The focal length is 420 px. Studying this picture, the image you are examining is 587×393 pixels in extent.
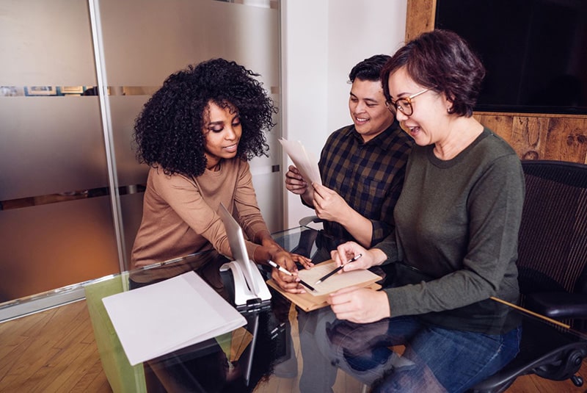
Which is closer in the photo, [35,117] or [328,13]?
[35,117]

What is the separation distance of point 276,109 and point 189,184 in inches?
62.5

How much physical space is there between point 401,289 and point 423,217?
10.2 inches

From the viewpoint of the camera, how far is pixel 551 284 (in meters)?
1.25

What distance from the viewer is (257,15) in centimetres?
277

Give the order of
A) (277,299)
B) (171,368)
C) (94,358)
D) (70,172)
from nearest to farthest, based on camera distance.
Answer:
(171,368), (277,299), (94,358), (70,172)

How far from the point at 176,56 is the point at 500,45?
5.81 feet

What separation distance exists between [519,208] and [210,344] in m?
0.80

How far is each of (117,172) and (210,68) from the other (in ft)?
3.80

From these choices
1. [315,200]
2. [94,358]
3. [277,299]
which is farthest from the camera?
[94,358]

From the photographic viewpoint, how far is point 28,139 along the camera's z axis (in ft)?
7.14

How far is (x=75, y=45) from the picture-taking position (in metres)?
2.20

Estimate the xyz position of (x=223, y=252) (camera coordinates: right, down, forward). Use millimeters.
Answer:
(-240, 191, 1429)

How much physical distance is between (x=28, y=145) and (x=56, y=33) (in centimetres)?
60

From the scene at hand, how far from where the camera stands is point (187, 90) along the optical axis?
157 cm

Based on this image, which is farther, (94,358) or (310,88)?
(310,88)

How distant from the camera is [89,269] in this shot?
97.7 inches

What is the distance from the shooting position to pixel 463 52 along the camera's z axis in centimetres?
108

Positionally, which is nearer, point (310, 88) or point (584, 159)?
point (584, 159)

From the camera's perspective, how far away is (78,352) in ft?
6.57

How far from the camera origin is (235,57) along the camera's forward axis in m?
2.76

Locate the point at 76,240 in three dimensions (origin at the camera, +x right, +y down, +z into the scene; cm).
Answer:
(-126, 26, 242)

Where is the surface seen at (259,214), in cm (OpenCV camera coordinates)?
(-14, 8, 177)
